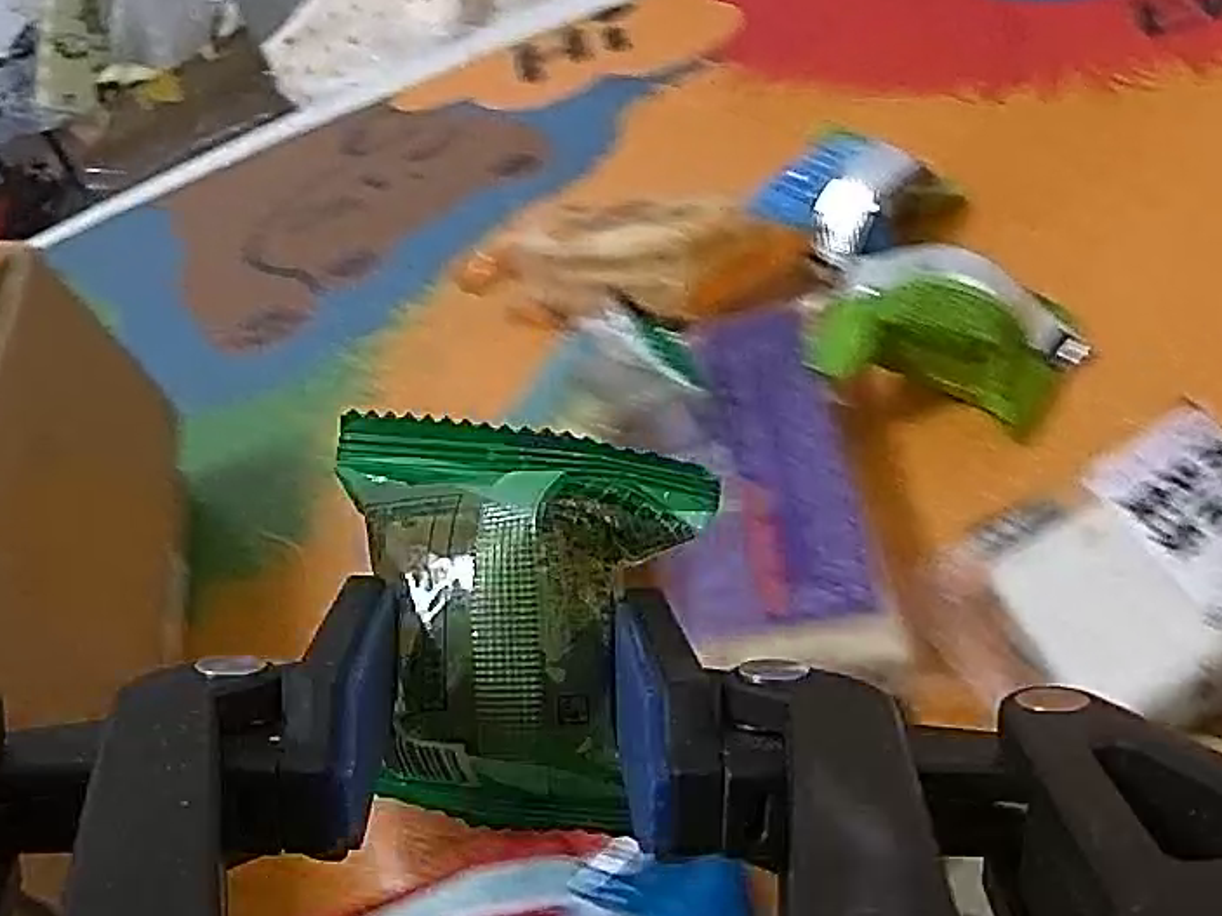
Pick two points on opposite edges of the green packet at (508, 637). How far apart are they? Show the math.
Actual span ≈ 4.5 cm
Edges: (487, 824), (533, 431)
Span in pixels = √((533 - 487)² + (824 - 431)²) = 396 px
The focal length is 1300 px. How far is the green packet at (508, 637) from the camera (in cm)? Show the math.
Depth = focal length × actual span / span in pixels = 1300 × 4.5 / 396 = 14.8 cm
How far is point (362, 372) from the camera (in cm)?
42.6
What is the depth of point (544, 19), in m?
0.599
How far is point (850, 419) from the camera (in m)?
0.316
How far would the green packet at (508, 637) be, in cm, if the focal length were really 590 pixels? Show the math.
Depth = focal length × actual span / span in pixels = 590 × 4.5 / 396 = 6.7 cm
